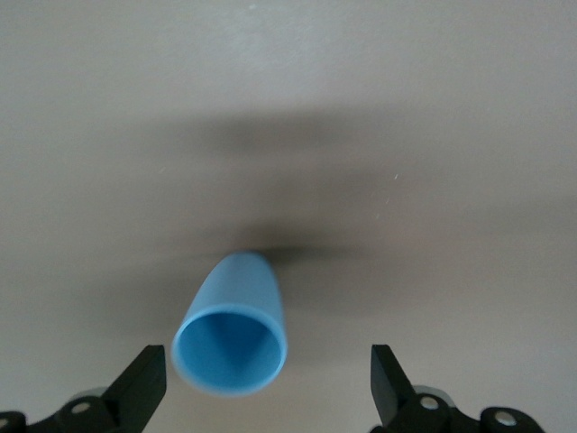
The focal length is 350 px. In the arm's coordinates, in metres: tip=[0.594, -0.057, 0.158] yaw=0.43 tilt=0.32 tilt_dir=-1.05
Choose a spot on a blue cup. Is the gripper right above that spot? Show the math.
Blue cup: pixel (237, 356)
Going straight down, the gripper lands at: (273, 218)
Offset right in the picture ≈ -0.032 m
Offset up in the picture ≈ -0.092 m
Picture right, in the arm's axes = (cos(yaw), sin(yaw)) = (cos(0.43), sin(0.43)) = (0.909, 0.417)
Picture up, in the arm's axes = (-sin(yaw), cos(yaw)) = (-0.417, 0.909)
Move = offset right * picture right + offset up * picture up = -0.032 * (0.909, 0.417) + (-0.092) * (-0.417, 0.909) = (0.009, -0.097) m
Goal = tip + move = (0.594, -0.057) + (0.009, -0.097) = (0.603, -0.154) m
Distance to move = sqrt(0.009^2 + (-0.097)^2) = 0.097 m
Lined up (within 0.02 m)? 0.097 >= 0.02, so no
